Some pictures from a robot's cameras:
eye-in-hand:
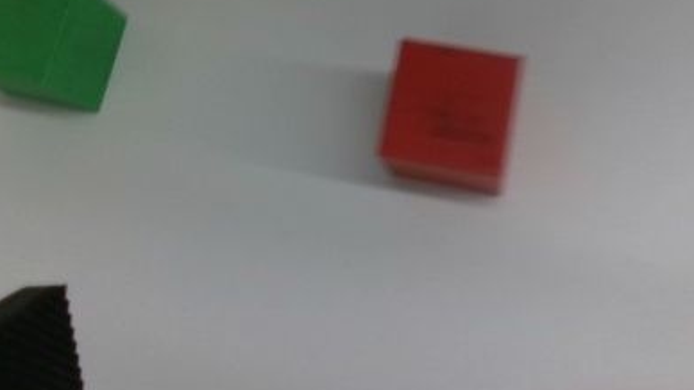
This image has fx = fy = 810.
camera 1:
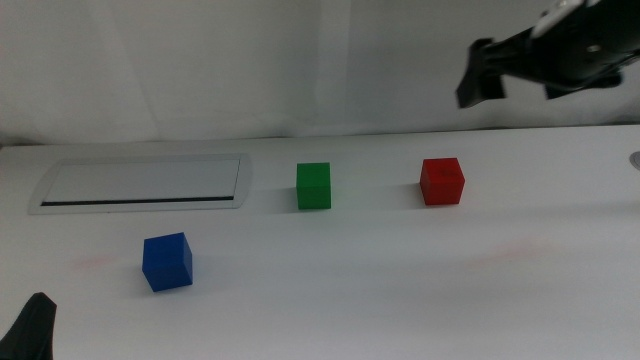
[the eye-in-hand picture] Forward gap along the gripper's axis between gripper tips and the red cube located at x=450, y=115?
It's 197 mm.
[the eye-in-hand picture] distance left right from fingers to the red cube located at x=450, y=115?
Around 19 mm to the right.
